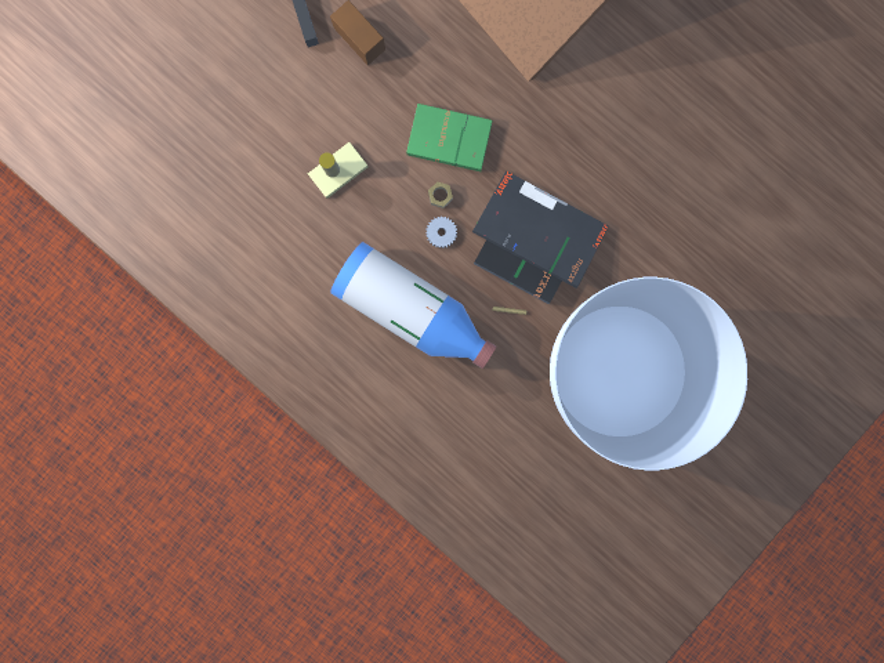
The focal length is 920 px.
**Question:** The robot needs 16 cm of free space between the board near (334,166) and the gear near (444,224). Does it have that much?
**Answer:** No.

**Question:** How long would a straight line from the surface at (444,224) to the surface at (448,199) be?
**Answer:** 3 cm.

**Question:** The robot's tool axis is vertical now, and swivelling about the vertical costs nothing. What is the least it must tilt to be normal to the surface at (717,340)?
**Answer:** 85°.

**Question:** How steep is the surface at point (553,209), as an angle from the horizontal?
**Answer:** 15°.

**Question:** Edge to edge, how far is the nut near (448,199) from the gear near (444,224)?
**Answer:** 1 cm.

